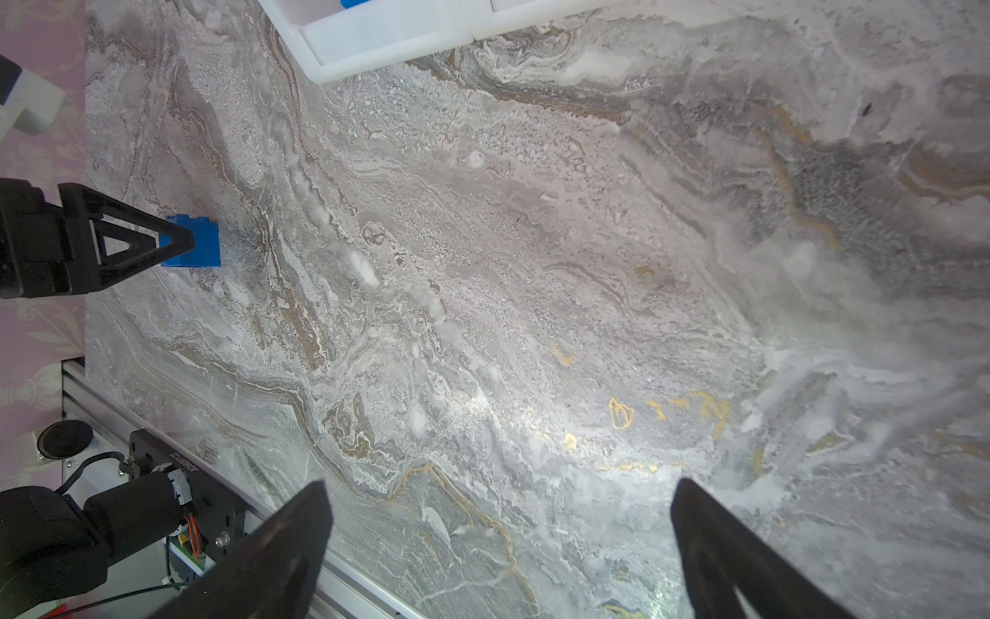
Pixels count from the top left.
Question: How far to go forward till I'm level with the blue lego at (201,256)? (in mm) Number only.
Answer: 242

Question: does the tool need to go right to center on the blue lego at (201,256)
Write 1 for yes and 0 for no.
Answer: 0

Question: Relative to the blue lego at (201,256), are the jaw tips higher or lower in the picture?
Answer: lower

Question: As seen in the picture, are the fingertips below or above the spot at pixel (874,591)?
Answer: above

